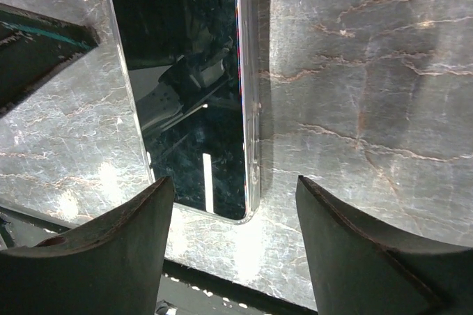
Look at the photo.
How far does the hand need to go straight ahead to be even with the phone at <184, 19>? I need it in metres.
Roughly 0.047 metres ahead of the tips.
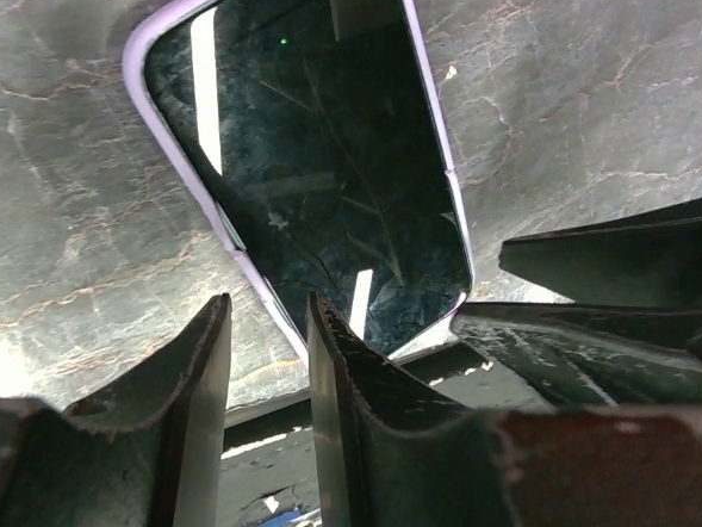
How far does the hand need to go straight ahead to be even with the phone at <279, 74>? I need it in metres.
Roughly 0.041 metres ahead of the tips.
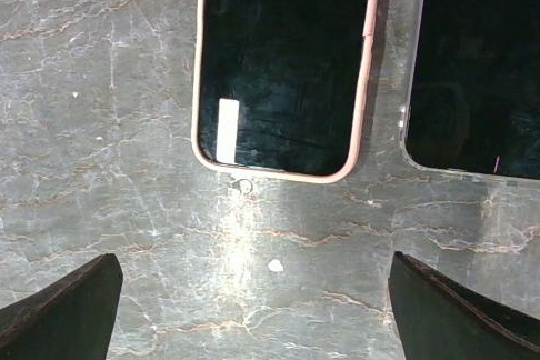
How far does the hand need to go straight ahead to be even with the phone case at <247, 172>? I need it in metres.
Roughly 0.069 metres ahead of the tips.
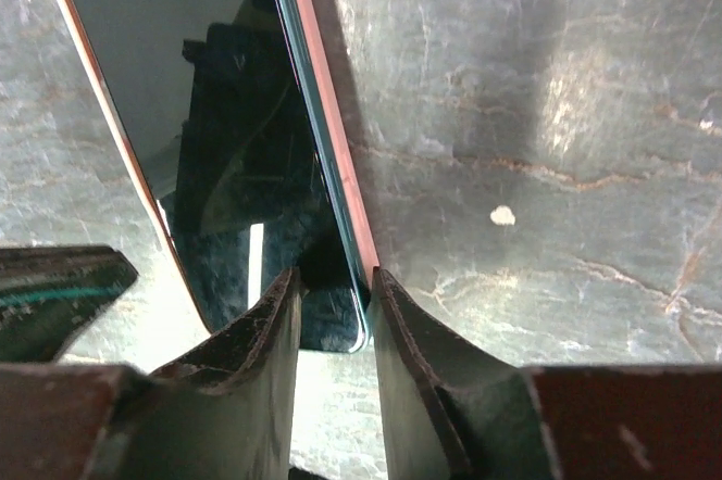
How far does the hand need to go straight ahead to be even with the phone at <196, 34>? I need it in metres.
Roughly 0.045 metres ahead of the tips.
